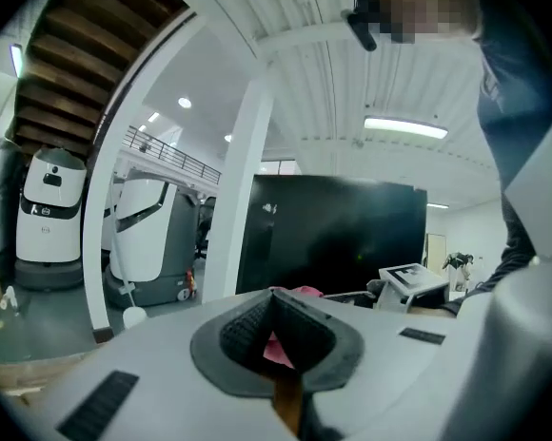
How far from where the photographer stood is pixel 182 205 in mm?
1087

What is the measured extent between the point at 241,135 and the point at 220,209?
0.697 m

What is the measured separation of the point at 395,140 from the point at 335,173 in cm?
205.6

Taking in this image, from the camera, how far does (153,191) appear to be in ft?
2.842

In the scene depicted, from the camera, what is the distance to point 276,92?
141.5 centimetres

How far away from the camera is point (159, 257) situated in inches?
36.51

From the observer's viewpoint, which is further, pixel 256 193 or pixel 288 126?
pixel 288 126

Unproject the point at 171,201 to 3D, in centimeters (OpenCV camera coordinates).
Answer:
(-84.7, -15.1, 100.2)

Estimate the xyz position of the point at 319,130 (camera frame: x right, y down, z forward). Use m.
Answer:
(0.804, -1.648, 2.328)

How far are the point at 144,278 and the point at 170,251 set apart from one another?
0.309 m

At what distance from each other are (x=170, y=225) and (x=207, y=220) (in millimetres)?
1088

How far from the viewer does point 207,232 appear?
2107mm

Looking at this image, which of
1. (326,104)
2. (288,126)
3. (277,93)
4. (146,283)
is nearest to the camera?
(146,283)

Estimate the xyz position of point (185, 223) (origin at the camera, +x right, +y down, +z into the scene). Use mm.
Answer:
(-800, 31, 1131)

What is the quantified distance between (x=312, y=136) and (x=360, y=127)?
903 millimetres

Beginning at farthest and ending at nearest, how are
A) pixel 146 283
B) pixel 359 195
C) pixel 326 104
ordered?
pixel 326 104 > pixel 146 283 > pixel 359 195

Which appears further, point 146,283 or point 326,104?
point 326,104

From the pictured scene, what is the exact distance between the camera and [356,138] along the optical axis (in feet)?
7.440

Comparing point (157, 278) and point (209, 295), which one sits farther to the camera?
point (209, 295)

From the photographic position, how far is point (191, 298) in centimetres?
122.1

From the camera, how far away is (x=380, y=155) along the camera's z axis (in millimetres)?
2562

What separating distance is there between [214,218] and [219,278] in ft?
1.662

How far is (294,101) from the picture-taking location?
1757mm
